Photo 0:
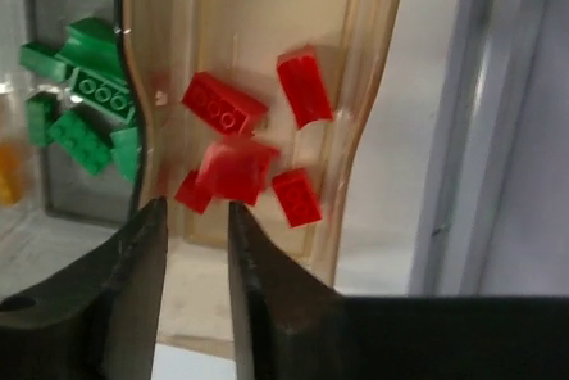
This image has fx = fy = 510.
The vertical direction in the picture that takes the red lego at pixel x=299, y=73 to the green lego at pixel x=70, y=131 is down.
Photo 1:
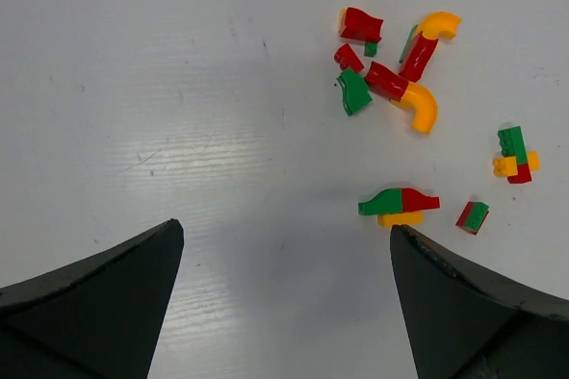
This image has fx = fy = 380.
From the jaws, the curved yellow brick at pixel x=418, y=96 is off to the right as seen in the photo.
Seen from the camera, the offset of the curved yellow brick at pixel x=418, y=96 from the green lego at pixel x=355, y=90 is 4.8 cm right, 0.5 cm down and 0.2 cm back.
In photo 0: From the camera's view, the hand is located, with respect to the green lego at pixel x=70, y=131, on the right.
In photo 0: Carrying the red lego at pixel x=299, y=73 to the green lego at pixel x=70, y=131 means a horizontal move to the left in the frame.
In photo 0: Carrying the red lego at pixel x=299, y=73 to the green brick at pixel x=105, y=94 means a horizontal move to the left in the frame.
